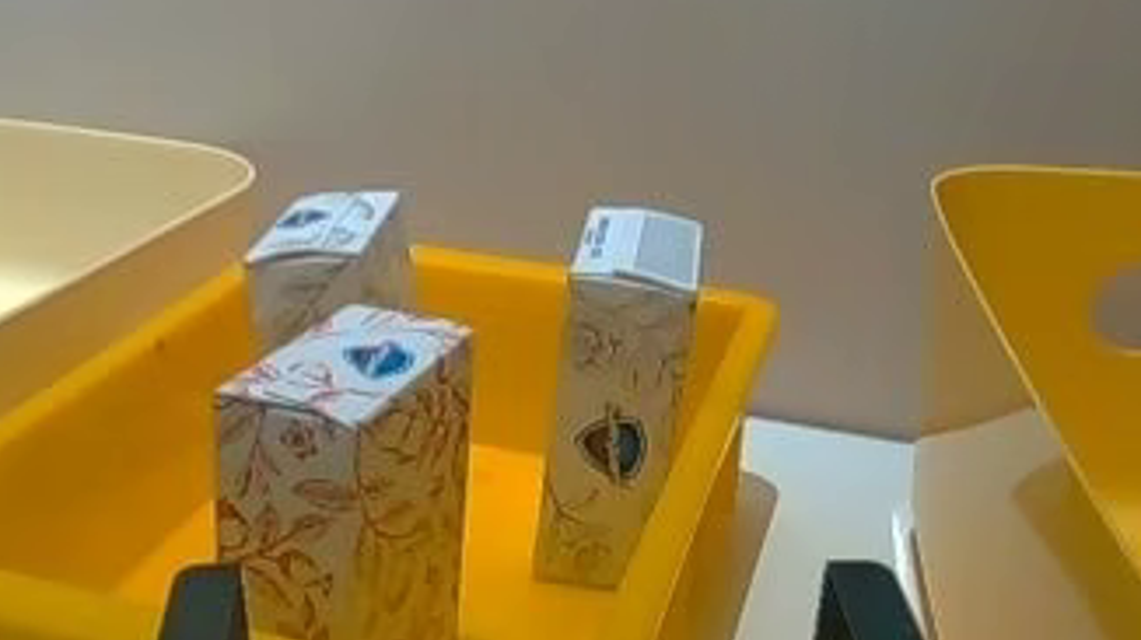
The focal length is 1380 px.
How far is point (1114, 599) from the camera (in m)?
0.222
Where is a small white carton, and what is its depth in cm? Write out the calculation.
Position in the image: (635, 278)
Edge pixels: (596, 586), (643, 211)
Apparent span = √((643 - 596)² + (586 - 211)²) = 378 px
Real span ≈ 11.2 cm
Distance = focal length × real span / apparent span = 1380 × 11.2 / 378 = 40.9 cm
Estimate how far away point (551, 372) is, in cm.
47.4
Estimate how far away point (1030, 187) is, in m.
0.431
